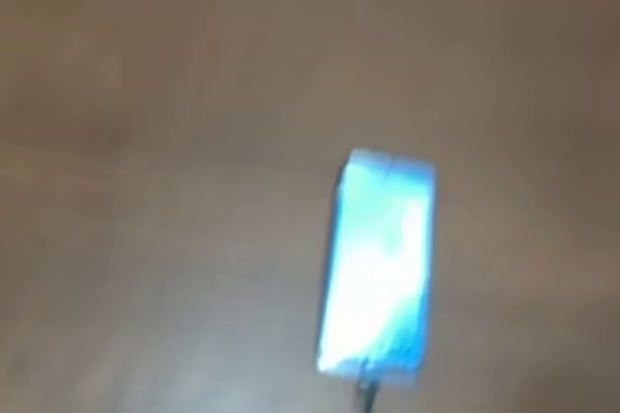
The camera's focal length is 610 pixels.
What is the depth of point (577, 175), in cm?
53.5
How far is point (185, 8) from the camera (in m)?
0.546
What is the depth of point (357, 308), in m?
0.452
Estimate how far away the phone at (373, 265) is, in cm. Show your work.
Actual size ≈ 7.8 cm
Edges: (329, 260), (428, 272)
Apparent size = sqrt((428 - 329)^2 + (272 - 260)^2) = 100 px
Depth = focal length * actual size / apparent size = 610 * 7.8 / 100 = 47.6 cm
